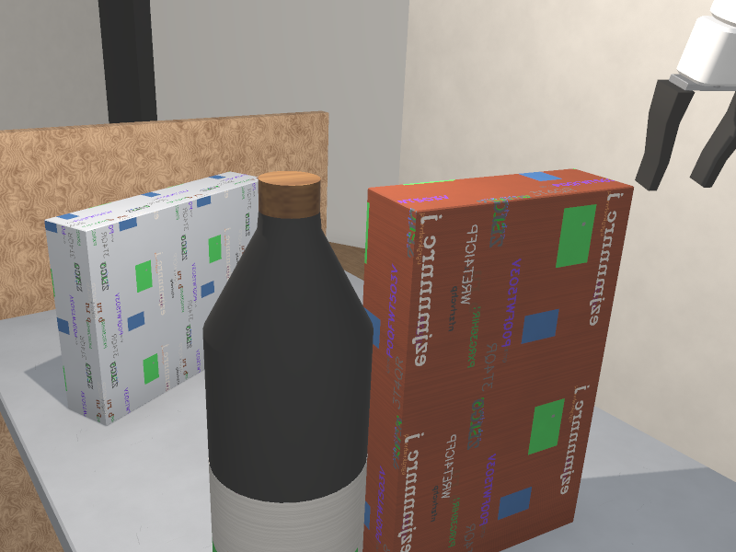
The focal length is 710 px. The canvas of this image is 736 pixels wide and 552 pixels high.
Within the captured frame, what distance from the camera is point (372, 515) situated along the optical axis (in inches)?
20.00

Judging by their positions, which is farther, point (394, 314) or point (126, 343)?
point (126, 343)

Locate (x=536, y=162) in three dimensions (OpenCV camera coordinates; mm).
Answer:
(234, -158, 982)

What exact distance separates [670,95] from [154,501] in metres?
0.524

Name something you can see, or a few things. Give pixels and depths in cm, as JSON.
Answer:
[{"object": "bottle", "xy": [288, 385], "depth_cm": 33.2}, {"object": "box", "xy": [485, 353], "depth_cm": 46.5}]

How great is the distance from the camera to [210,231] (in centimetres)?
75.1

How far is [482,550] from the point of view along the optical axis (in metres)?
0.535

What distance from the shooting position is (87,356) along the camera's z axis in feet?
2.178

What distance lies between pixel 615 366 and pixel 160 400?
58.1 centimetres

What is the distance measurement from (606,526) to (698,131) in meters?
0.457

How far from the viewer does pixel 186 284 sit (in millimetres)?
737

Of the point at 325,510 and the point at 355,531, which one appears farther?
the point at 355,531

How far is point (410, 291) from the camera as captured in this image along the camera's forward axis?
0.417m

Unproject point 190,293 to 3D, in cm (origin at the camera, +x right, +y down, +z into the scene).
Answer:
(-18.7, 1.9, 74.6)

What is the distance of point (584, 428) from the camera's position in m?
0.546

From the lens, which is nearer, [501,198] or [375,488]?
[501,198]

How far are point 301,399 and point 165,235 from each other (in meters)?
0.408

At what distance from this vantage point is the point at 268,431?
13.44 inches
